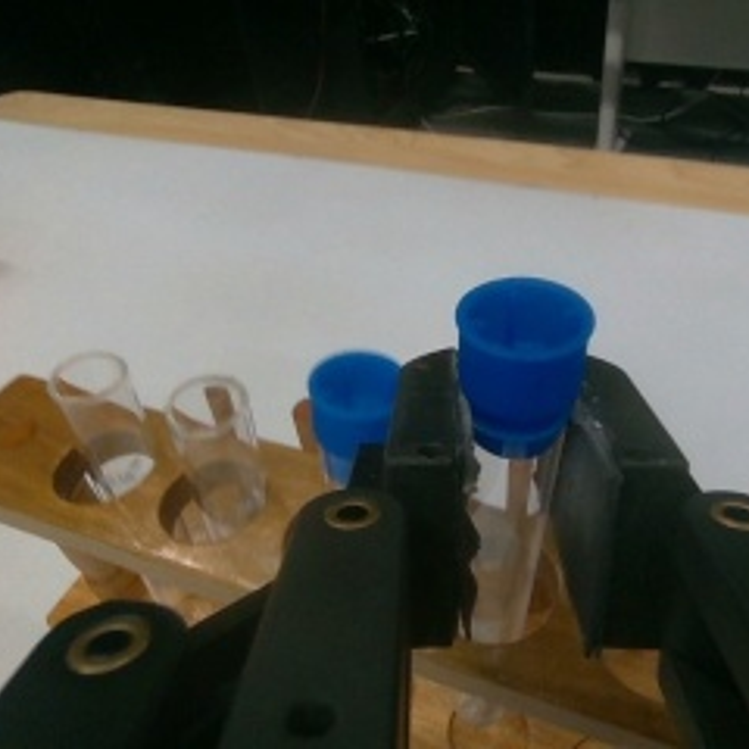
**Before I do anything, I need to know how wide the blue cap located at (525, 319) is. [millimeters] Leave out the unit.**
14

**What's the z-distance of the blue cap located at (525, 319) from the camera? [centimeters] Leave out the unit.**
8.1

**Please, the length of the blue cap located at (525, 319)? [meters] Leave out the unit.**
0.021

